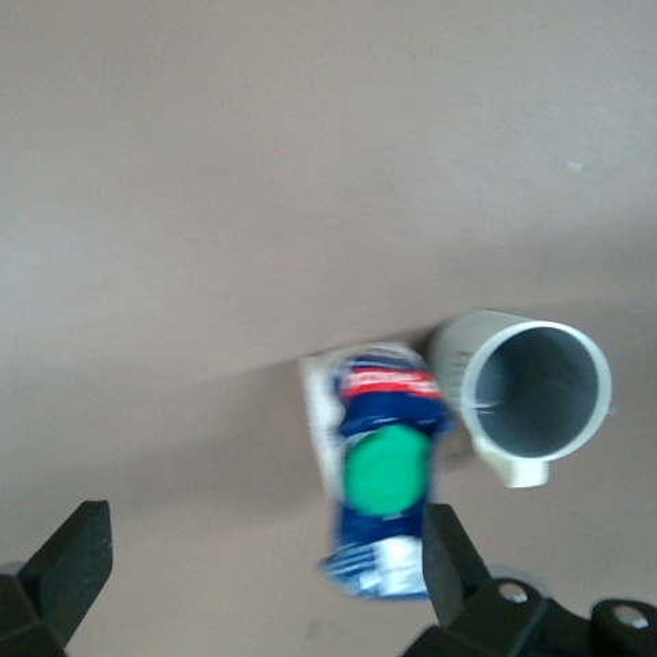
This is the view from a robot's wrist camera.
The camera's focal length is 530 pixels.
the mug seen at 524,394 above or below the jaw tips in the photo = Above
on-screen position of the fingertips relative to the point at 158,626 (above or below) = Above
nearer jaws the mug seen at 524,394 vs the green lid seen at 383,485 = The green lid
